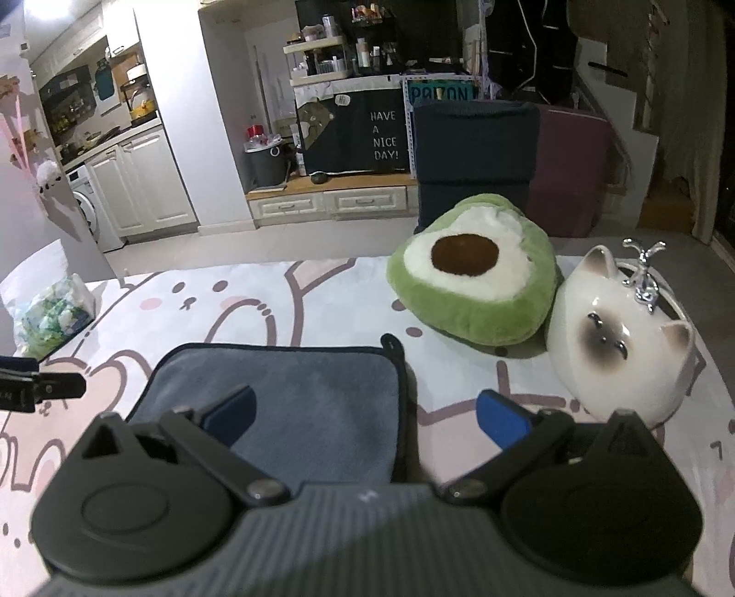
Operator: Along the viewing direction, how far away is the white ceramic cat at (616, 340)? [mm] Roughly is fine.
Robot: 221 mm
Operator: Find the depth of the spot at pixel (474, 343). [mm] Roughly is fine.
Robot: 343 mm
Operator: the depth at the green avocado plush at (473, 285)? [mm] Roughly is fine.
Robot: 291 mm
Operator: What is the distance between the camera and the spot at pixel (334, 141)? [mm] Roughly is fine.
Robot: 1792 mm
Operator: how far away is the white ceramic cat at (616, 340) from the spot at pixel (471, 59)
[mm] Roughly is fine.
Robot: 1887 mm
